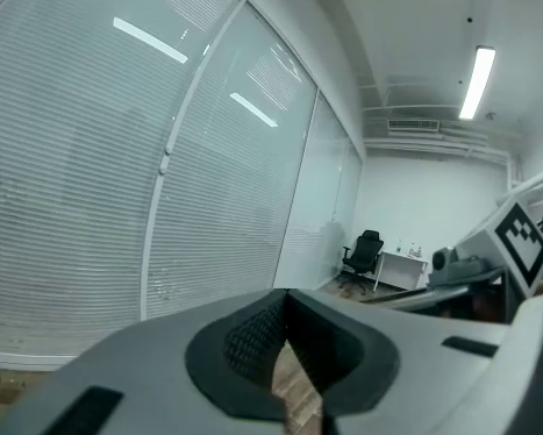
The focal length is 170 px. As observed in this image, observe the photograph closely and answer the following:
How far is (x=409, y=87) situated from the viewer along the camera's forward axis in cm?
194.3

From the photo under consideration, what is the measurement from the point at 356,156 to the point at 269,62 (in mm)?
2502

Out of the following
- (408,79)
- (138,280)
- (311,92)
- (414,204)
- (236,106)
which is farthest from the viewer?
(414,204)

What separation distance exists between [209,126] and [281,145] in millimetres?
649

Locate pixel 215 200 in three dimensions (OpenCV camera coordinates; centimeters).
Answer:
(-33.9, -9.9, 104.0)

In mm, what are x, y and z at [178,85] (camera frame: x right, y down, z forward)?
(-485, -653, 692)

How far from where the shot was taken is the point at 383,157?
10.591ft

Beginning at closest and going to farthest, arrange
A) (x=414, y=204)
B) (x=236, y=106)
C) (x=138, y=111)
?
1. (x=138, y=111)
2. (x=236, y=106)
3. (x=414, y=204)

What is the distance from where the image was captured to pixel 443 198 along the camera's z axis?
2.52 metres

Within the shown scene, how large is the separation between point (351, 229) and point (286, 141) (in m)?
2.75

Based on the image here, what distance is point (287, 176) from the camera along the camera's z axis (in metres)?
1.50

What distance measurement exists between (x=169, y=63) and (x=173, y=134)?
37.5 cm

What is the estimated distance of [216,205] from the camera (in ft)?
3.46

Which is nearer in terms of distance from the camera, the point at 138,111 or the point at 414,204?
the point at 138,111

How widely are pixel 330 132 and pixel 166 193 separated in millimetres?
1959

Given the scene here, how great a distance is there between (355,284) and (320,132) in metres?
2.68

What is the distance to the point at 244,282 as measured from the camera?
4.512ft

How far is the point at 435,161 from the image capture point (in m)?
2.61

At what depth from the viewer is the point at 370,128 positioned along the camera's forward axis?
10.116 ft

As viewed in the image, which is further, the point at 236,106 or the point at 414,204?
the point at 414,204

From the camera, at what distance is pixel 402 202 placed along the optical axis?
9.725ft

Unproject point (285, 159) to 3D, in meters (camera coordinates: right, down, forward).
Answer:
(0.116, -0.490, 1.433)

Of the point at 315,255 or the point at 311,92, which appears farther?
the point at 315,255
